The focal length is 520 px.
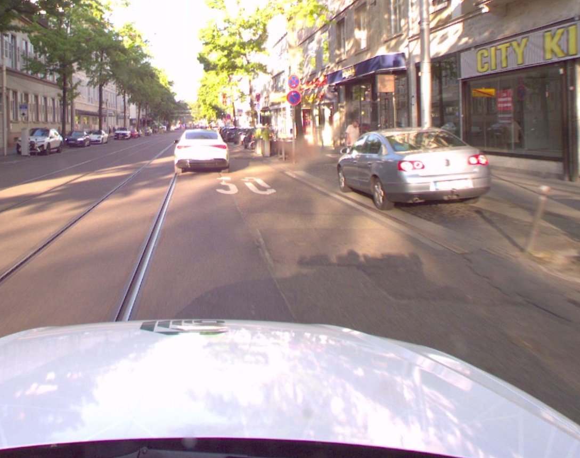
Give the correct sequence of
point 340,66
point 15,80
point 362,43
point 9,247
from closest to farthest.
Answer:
1. point 9,247
2. point 362,43
3. point 340,66
4. point 15,80

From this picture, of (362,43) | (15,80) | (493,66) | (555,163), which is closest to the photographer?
(555,163)

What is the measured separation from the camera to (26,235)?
280 inches

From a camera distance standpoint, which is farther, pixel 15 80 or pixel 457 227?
pixel 15 80

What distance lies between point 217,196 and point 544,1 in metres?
9.01

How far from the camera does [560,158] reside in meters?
13.4

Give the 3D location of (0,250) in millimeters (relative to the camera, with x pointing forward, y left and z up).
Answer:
(6237, 3716, -327)

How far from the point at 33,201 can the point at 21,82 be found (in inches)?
1344

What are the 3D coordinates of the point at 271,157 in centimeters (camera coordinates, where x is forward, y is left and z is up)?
(2381, 89, 319)

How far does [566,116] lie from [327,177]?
5.82m

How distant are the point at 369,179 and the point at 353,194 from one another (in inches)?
52.3

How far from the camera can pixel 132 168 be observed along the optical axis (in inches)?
740

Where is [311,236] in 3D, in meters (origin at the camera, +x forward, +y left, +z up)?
(7.48, -0.24, -0.08)

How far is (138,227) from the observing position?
25.5 feet

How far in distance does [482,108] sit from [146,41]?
41.8 m

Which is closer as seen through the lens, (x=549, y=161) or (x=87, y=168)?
(x=549, y=161)

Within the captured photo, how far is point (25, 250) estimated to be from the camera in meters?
6.30

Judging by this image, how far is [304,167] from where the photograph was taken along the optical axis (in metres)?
19.0

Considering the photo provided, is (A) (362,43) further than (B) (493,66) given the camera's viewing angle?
Yes

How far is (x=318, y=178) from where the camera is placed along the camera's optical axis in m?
15.7

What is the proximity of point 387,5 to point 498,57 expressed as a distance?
946 centimetres

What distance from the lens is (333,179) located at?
15080mm

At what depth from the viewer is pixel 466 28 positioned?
16406 millimetres
